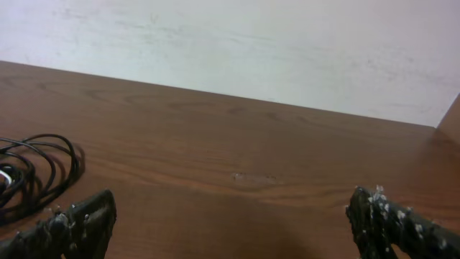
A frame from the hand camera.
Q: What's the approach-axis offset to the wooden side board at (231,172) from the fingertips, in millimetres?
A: 234 millimetres.
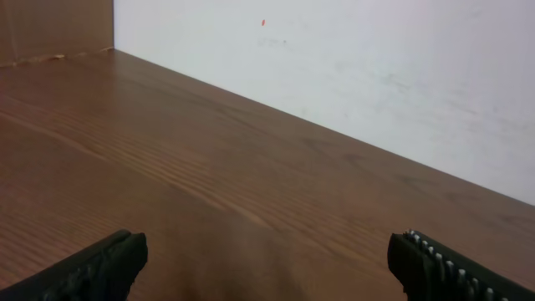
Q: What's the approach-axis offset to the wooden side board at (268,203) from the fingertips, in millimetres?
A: 221 millimetres.
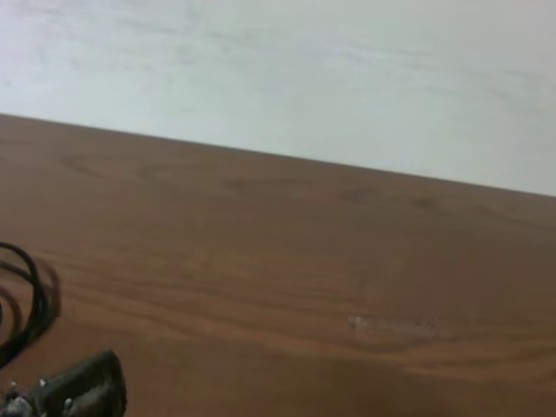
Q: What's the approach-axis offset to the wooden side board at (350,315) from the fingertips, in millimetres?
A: 234 millimetres.
